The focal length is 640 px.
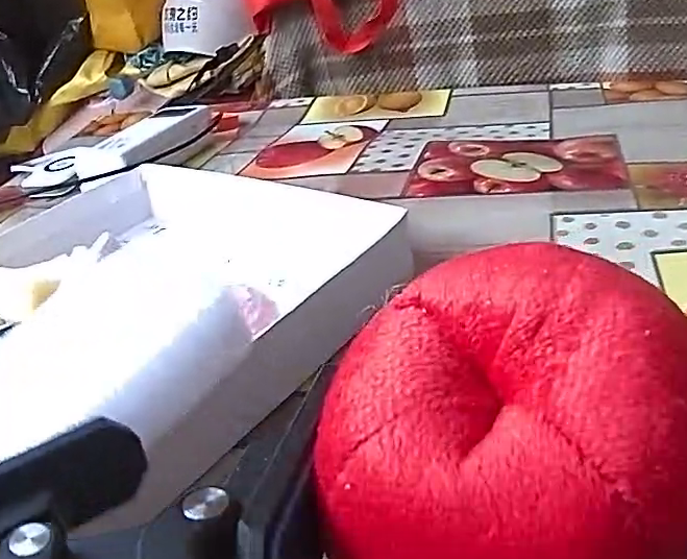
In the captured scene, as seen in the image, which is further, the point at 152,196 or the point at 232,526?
the point at 152,196

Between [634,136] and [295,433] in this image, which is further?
[634,136]

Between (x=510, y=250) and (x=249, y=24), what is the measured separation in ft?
3.205

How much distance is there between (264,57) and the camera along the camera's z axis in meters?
0.953

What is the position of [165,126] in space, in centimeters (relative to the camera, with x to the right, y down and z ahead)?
(-17.7, -14.0, 59.4)

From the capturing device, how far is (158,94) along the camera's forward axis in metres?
0.978

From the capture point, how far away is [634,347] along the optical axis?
8.0cm

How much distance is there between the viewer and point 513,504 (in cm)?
7.4

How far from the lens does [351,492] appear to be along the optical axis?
0.086m

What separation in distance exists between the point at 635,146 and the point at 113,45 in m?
0.918

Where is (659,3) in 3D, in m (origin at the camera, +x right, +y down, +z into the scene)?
(0.359, -0.324, 0.636)

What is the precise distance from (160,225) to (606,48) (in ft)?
1.832

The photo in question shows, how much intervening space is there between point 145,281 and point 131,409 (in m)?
0.037

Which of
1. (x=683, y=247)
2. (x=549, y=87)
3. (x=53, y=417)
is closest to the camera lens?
(x=53, y=417)

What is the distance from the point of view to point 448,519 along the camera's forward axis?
0.077 m

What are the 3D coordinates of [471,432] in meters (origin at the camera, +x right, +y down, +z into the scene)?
(0.016, 0.021, 0.084)

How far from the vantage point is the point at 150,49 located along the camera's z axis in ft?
3.400

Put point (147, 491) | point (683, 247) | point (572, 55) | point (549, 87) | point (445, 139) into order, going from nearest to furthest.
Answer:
point (147, 491) < point (683, 247) < point (445, 139) < point (549, 87) < point (572, 55)

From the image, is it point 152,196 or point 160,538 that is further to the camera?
point 152,196

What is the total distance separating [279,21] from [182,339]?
2.599 feet

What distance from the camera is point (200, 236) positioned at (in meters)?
0.442

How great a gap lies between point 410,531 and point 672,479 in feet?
0.112

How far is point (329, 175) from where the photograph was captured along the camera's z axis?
0.517 metres
